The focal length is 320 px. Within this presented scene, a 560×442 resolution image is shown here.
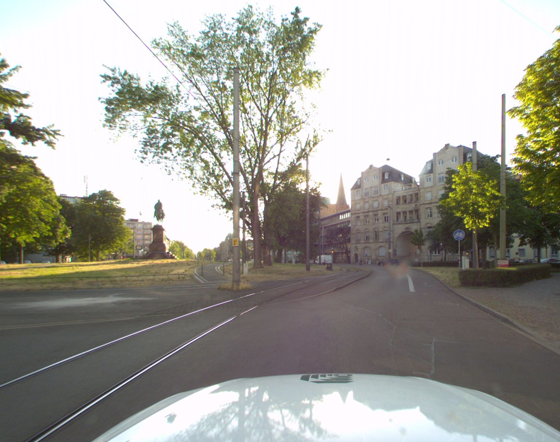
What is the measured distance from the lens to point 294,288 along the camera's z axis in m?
17.1

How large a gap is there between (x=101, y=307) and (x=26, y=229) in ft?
123

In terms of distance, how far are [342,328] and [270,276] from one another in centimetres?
1810

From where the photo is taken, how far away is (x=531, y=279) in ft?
56.4

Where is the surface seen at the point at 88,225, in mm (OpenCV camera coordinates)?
(-38038, 1278, 70669)

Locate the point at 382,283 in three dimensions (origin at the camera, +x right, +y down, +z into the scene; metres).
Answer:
(6.73, 4.02, 19.81)

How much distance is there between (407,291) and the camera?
586 inches

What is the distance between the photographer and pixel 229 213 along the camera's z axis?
34.0m

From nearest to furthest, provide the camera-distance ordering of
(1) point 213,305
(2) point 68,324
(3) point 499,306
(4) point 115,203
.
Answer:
(2) point 68,324, (3) point 499,306, (1) point 213,305, (4) point 115,203

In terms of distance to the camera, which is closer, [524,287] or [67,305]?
[67,305]

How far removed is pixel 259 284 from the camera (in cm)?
2044

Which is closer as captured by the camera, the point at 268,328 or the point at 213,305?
the point at 268,328

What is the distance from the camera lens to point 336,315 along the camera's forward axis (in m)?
8.45

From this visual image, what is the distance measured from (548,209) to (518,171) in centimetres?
297

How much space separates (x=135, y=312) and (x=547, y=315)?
38.4 ft

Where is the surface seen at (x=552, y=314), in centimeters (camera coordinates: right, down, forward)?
(759, 253, 770)

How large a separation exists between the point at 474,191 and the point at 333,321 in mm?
15330

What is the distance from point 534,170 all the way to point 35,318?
1679cm

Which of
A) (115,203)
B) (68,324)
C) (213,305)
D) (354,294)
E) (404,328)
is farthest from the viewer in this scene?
(115,203)

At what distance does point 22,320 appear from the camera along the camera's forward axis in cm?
876

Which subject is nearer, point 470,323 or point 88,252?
point 470,323

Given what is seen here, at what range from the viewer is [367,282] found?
20.9m

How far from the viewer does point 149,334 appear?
6983 millimetres
